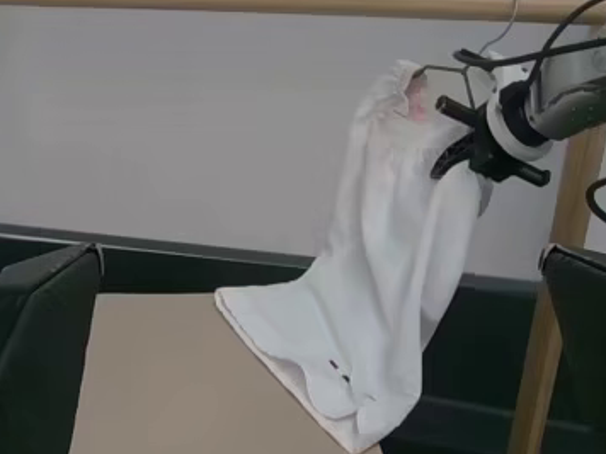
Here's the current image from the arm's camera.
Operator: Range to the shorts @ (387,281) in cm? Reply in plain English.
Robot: It's about 60.9 cm away.
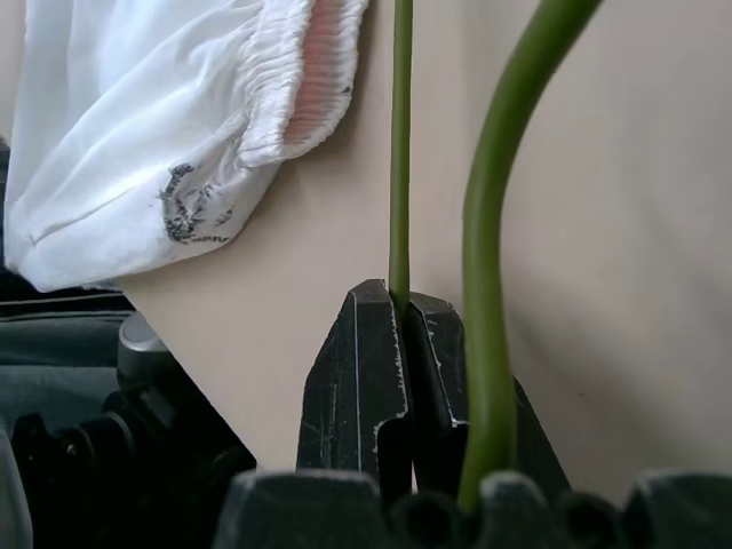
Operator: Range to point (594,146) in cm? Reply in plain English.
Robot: It's about 9.6 cm away.
